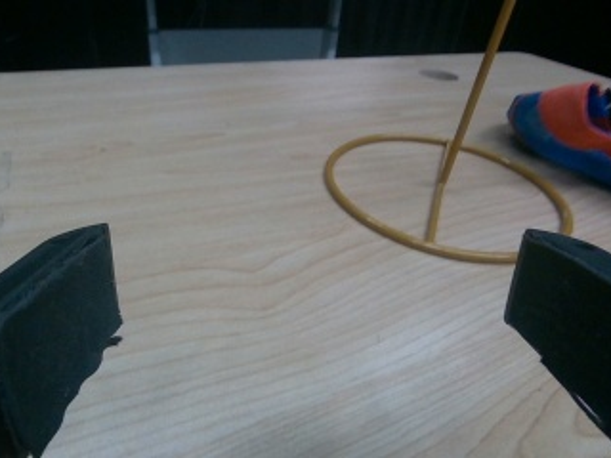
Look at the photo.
[request] the depth at the point at (142, 340), in cm? Number only.
[reply] 16.5
[request] distance camera the point at (268, 212)
I need it in cm. Number only.
[reply] 24.9
[request] The point at (111, 102) is how far from the point at (424, 399), in cm? Number only.
[reply] 35.6
[request] Find the distance between the point at (424, 399) and the camera. I need it in cm. Number only.
[reply] 16.0
[request] How much distance lies between the point at (163, 220) and the point at (581, 329), point to point, in cm? Number only.
[reply] 20.4
[request] How far is the point at (111, 102) from where the picture was taken, in cm? Number only.
[reply] 36.9
[request] Are the camera and the point at (163, 220) separated by more than 12 cm?
[reply] Yes.
